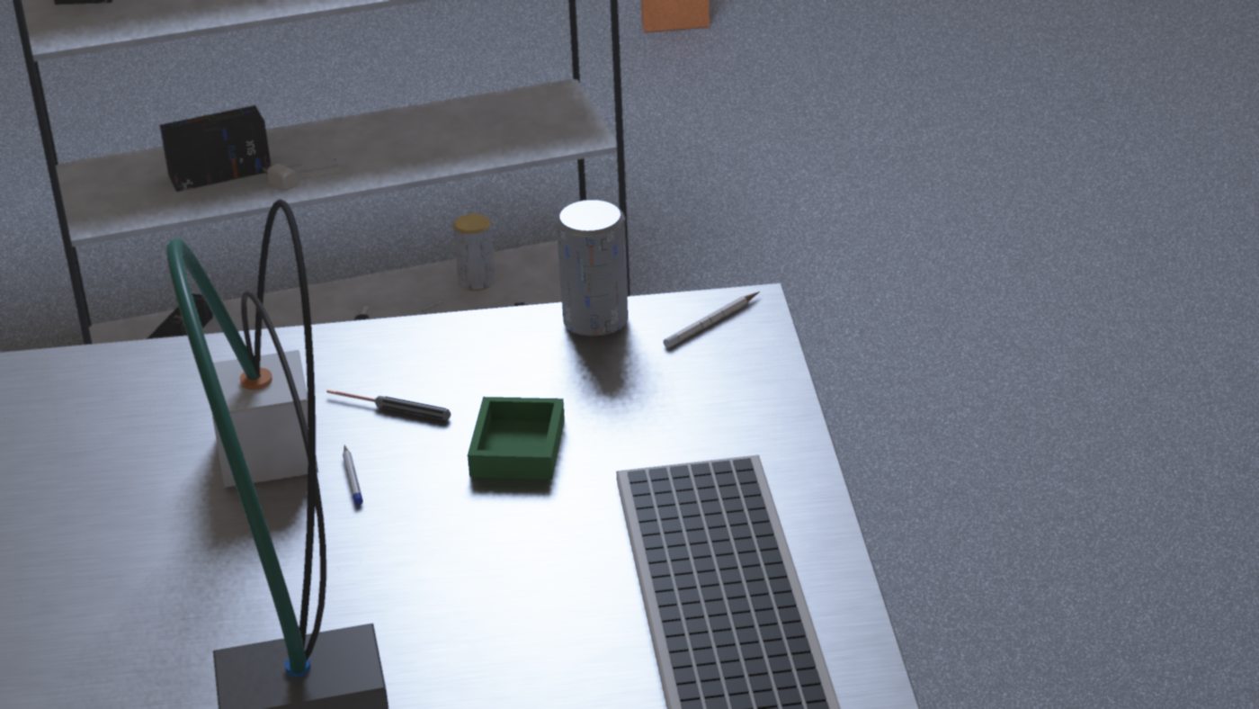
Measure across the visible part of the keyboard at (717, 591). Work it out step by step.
Actual size ≈ 13.1 cm
Opposite edges: (645, 608), (797, 574)
Size in the image = sqrt((797 - 645)^2 + (608 - 574)^2) = 156 px
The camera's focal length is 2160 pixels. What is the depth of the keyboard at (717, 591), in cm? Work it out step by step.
Distance = focal length * actual size / size in the image = 2160 * 13.1 / 156 = 181.4 cm
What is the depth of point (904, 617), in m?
3.030
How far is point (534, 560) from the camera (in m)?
1.840
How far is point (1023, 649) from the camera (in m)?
2.966
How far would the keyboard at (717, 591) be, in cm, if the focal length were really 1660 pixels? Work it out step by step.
Distance = focal length * actual size / size in the image = 1660 * 13.1 / 156 = 139.4 cm
